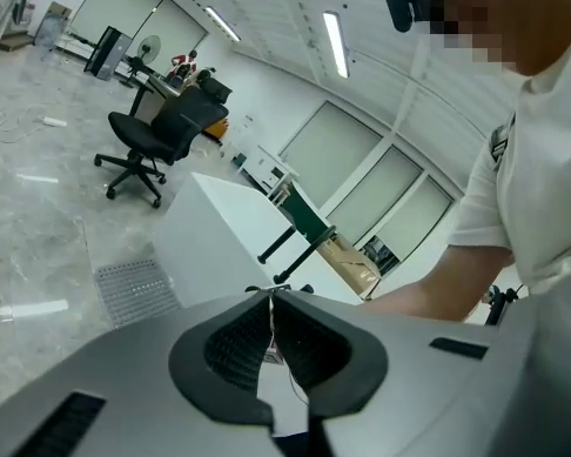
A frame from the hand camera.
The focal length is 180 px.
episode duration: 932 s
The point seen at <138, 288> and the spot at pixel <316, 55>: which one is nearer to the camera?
The point seen at <138, 288>.

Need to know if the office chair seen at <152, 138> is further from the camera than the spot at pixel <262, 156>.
No.

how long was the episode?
932 s

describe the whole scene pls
A tilted wide-angle view of a bright white room with a shiny marbled floor, seen past a black gripper. There's a black wheeled chair, a fan, a white table and windows with blinds down. A person in a white top is close to the camera on the right.

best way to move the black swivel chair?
Roll it on its casters.

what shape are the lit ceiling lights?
They are long, thin rectangles.

